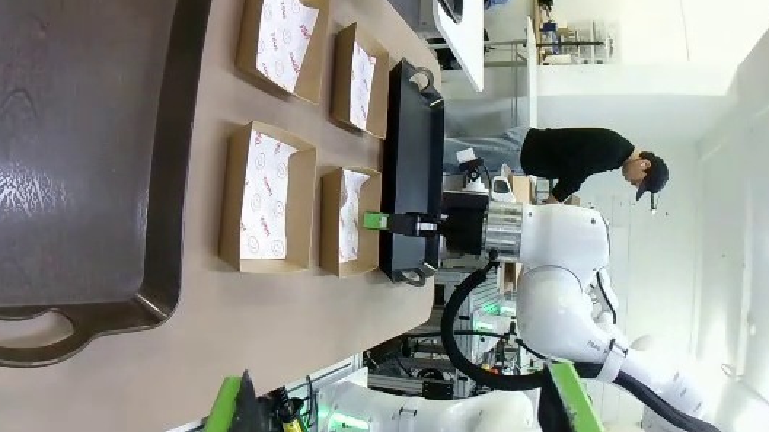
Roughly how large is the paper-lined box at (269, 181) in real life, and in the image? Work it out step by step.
Physical size ≈ 15.5 cm
Edge pixels: (263, 272), (273, 127)
Apparent size = √((273 − 263)² + (272 − 127)²) = 145 px
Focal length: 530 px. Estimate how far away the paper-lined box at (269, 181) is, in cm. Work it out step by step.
Depth = focal length × physical size / apparent size = 530 × 15.5 / 145 = 56.7 cm
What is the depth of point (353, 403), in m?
1.003
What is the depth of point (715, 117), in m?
3.953
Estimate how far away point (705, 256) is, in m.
4.193
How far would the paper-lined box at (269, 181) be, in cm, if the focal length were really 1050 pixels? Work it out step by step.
Depth = focal length × physical size / apparent size = 1050 × 15.5 / 145 = 112.2 cm
